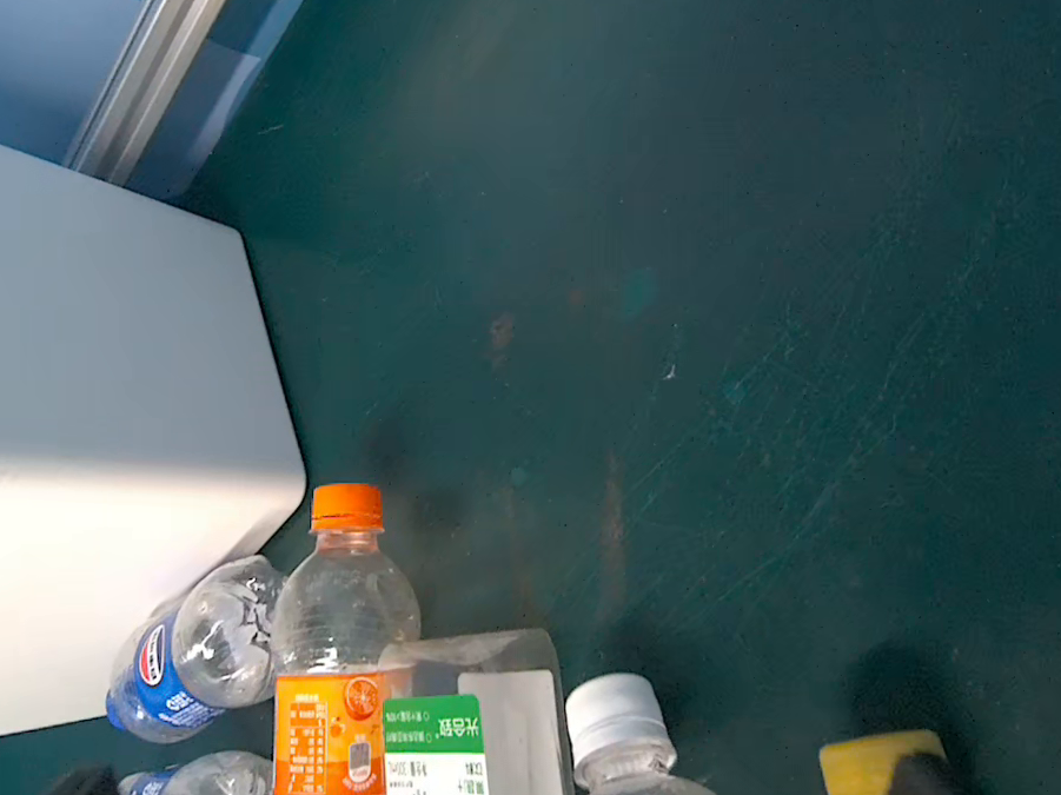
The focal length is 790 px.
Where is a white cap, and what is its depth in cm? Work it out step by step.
Pixel: (609, 710)
Opposite edges: (569, 731), (662, 716)
Size in the image = √((662 - 569)² + (731 - 716)²) = 94 px
Actual size ≈ 2.9 cm
Depth = focal length × actual size / size in the image = 790 × 2.9 / 94 = 24.4 cm
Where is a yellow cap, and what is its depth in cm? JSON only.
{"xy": [861, 764], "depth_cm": 19.7}
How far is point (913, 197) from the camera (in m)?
0.236
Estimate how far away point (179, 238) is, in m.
0.468
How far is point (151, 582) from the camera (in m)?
0.410
